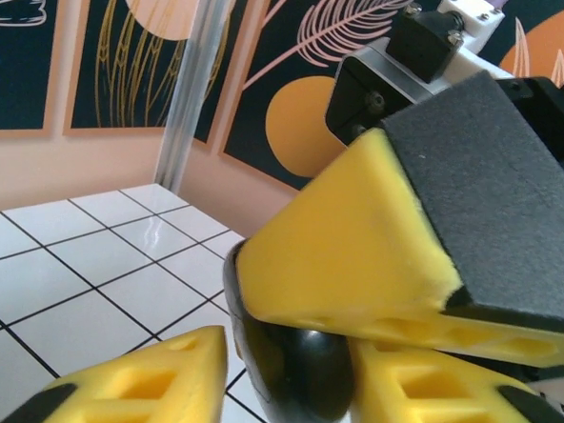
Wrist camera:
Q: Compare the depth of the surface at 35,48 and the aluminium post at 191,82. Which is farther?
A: aluminium post at 191,82
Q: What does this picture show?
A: A close-up from a robot gripper with yellow fingers next to a shiny black object and a yellow and dark grey piece, over a white tiled surface with botanical-style artwork on the wall behind.
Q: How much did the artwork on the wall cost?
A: I can't tell its price from the photo.
